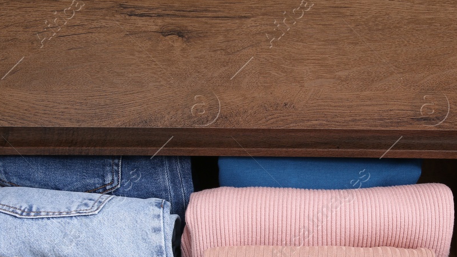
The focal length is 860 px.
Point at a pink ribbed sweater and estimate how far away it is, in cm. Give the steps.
Pixel: (316, 220)
Edge pixels: (186, 226), (454, 215)
Span in pixels = sqrt((454 - 186)^2 + (226 - 215)^2) = 268 px
Real span: about 26.7 cm
Distance = focal length * real span / span in pixels = 860 * 26.7 / 268 = 85.7 cm
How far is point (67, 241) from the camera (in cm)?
83.3
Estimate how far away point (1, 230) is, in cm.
83.0
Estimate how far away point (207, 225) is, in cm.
84.5
